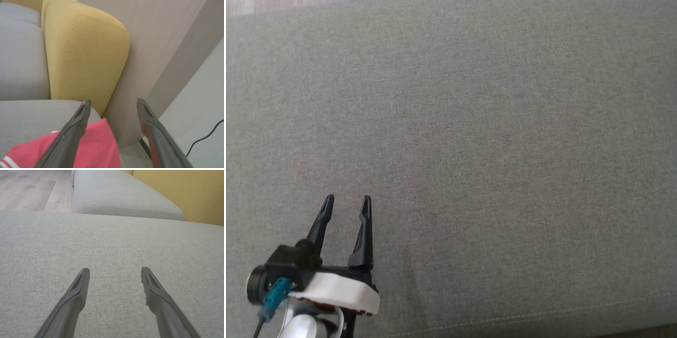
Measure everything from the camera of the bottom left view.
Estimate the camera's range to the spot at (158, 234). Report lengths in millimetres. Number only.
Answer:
321
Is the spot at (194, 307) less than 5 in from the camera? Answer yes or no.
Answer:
no
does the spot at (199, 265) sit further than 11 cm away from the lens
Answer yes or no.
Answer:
yes
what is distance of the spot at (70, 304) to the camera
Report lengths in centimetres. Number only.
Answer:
7
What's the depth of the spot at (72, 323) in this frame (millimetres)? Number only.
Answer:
69
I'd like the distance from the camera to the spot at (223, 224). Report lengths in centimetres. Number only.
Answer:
67
